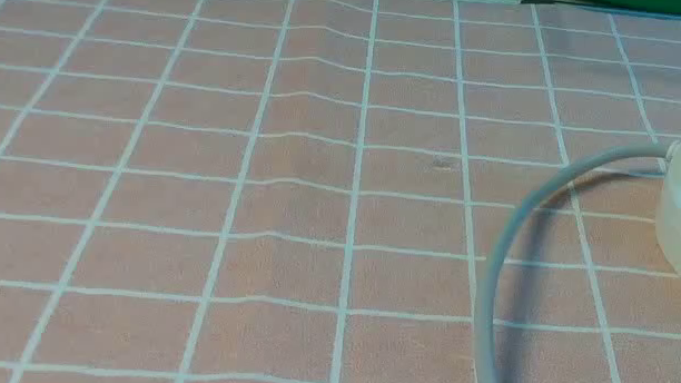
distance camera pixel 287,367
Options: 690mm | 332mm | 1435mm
332mm
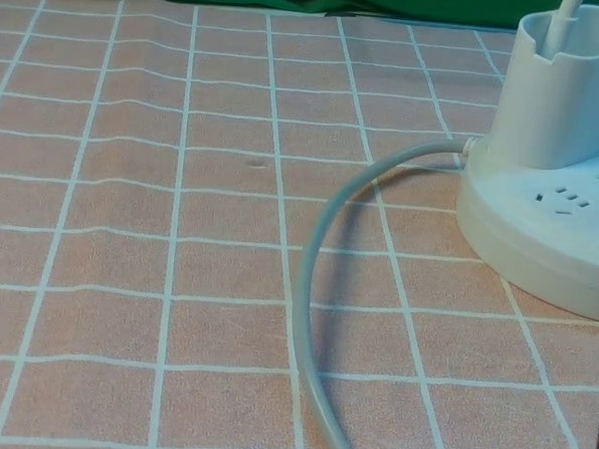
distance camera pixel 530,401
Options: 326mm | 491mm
326mm
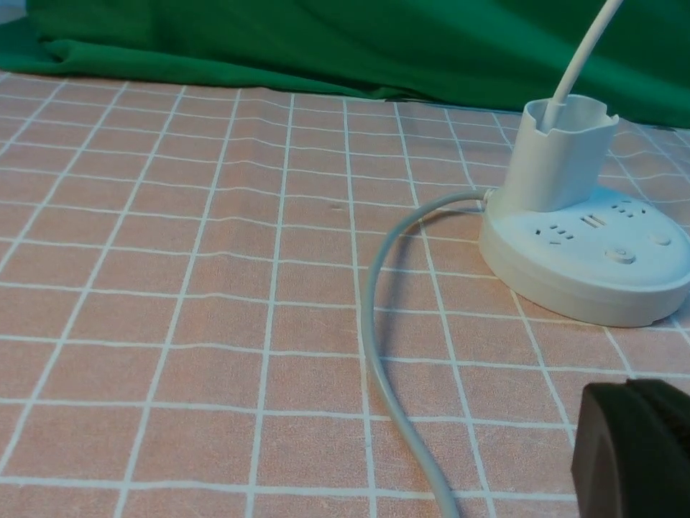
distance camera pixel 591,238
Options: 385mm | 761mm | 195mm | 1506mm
385mm
